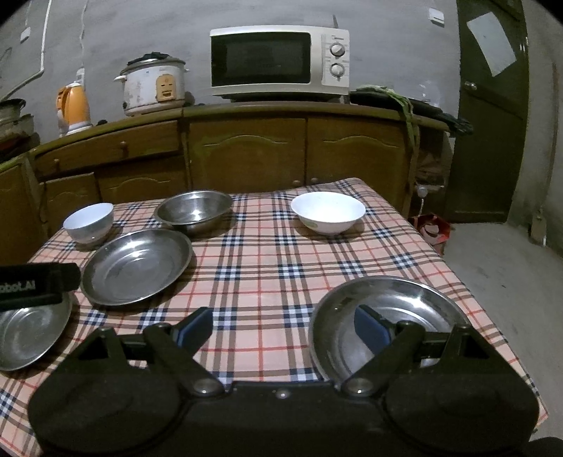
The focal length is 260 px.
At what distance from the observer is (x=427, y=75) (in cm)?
101.4

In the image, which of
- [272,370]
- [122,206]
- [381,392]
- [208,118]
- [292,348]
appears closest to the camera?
[381,392]

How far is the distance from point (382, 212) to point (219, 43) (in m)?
0.731

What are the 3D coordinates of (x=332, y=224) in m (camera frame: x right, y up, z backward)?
(0.090, 0.041, -0.465)

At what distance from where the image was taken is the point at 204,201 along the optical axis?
572 millimetres

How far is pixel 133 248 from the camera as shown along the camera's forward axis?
17.69 inches

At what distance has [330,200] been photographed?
0.569 meters

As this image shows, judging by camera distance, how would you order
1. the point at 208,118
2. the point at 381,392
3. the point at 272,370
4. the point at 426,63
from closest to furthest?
the point at 381,392 → the point at 272,370 → the point at 208,118 → the point at 426,63

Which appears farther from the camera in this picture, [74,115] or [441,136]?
[441,136]

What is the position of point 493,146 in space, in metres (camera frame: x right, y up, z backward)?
(1.437, 0.686, -1.253)

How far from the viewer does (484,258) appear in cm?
119.4

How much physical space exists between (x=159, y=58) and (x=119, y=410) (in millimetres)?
1102

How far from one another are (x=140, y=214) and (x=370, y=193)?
2.007 feet

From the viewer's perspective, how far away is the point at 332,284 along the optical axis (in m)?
0.384

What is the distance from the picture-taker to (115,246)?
43.7 centimetres

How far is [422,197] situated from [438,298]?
2.047 ft

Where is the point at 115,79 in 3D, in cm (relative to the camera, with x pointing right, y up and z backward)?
(-65.7, 66.0, -71.8)

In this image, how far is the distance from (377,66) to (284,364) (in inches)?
53.03

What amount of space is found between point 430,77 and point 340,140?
876 millimetres

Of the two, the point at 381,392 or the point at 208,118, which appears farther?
the point at 208,118

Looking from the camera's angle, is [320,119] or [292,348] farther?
[320,119]

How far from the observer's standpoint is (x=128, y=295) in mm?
357

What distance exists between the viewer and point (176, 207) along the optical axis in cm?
55.5
